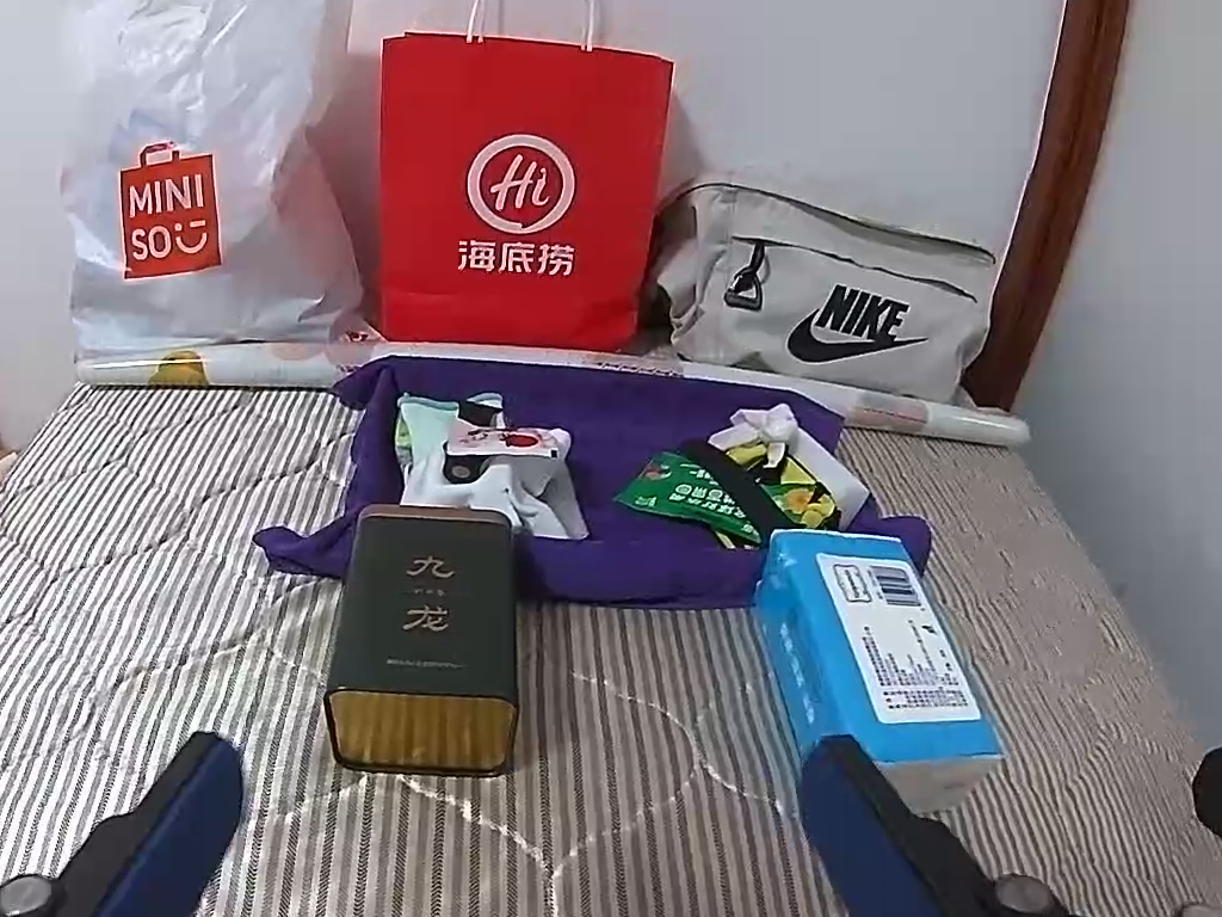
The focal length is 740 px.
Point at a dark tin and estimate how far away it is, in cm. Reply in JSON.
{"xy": [427, 642], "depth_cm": 30.6}
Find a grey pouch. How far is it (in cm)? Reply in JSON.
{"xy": [821, 296], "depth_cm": 58.2}
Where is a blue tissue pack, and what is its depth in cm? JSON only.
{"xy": [880, 652], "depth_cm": 32.8}
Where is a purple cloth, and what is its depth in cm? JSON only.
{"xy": [605, 571], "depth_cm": 40.3}
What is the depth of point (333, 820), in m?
0.303
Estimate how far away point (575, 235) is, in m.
0.572
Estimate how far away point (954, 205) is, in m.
0.667
